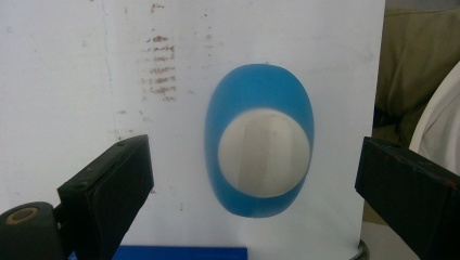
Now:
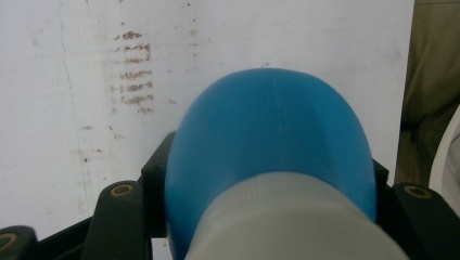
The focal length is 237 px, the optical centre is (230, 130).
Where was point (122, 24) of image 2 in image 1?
[152, 30]
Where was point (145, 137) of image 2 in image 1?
[168, 120]
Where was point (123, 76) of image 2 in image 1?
[152, 71]
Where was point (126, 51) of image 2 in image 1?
[155, 51]
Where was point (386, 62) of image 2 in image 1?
[362, 62]
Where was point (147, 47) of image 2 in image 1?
[171, 48]
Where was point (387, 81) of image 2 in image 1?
[363, 78]
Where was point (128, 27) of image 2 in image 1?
[157, 32]
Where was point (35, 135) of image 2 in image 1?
[80, 118]
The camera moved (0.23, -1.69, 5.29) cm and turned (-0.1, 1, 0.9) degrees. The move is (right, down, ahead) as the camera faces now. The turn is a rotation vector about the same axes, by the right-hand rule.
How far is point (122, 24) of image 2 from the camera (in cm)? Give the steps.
In image 1: (152, 30)
Lens distortion: small
Without the rotation = (152, 30) rotated by (0.1, -1, -0.9) degrees = (146, 30)
Parallax in x = 146 - 122 = 24 px
Pixels from centre = 146 - 230 = -84 px
Depth = (focal length · move right - pixels from centre · move ahead) / parallax = (237 · 0.23 - (-84) · 5.29) / 24 = (54.51 - (-444.36)) / 24 = 498.87 / 24 = 20.8 cm
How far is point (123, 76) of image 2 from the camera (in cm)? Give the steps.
In image 1: (152, 71)
Lens distortion: small
Without the rotation = (152, 71) rotated by (0.1, -1, -0.9) degrees = (146, 71)
Parallax in x = 146 - 123 = 23 px
Pixels from centre = 146 - 230 = -84 px
Depth = (focal length · move right - pixels from centre · move ahead) / parallax = (237 · 0.23 - (-84) · 5.29) / 23 = (54.51 - (-444.36)) / 23 = 498.87 / 23 = 21.7 cm
